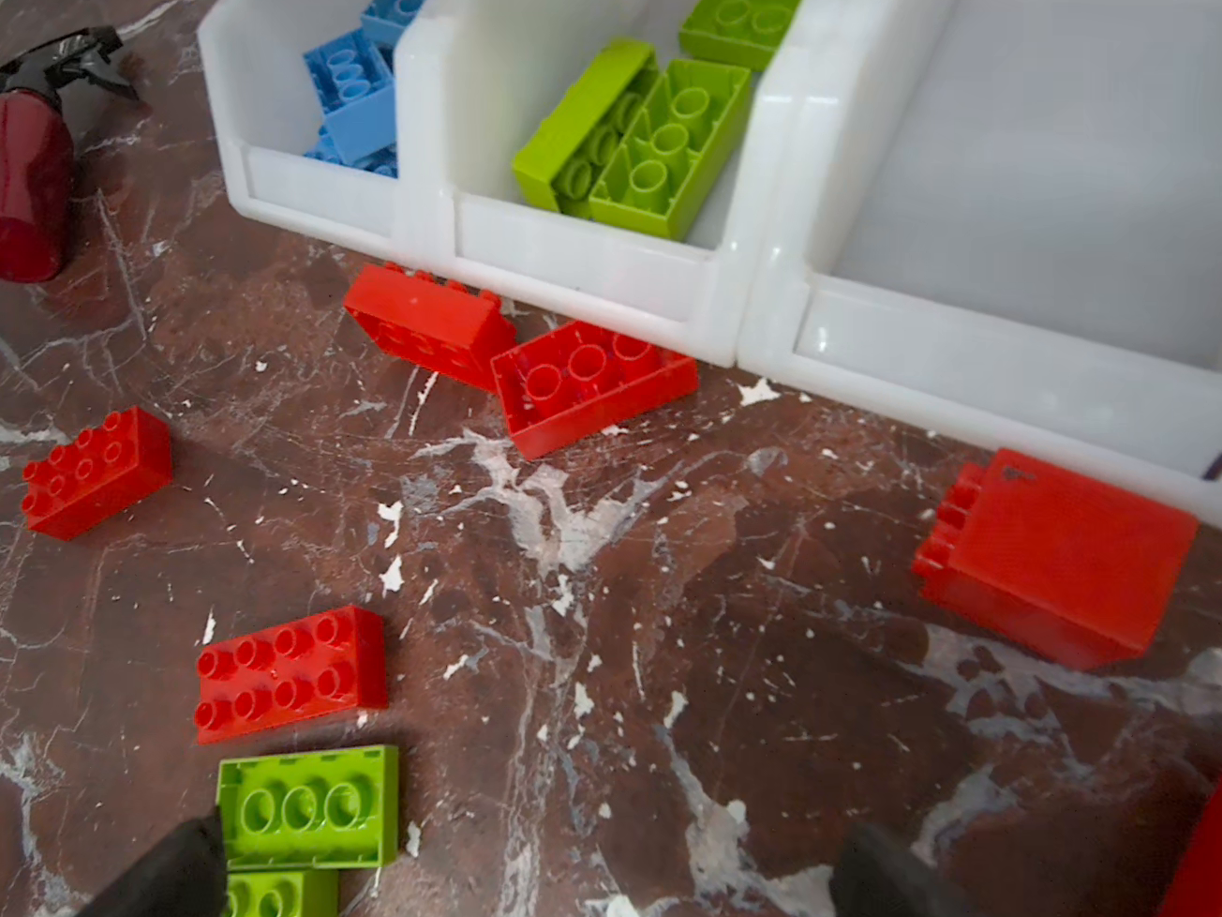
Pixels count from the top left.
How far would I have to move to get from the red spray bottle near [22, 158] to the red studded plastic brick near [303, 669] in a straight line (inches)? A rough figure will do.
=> Approx. 14 in
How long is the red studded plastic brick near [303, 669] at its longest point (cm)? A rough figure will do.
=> Approx. 7 cm
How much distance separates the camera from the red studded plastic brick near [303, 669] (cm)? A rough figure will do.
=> Approx. 21 cm
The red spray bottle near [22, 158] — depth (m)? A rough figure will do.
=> Approx. 0.37 m
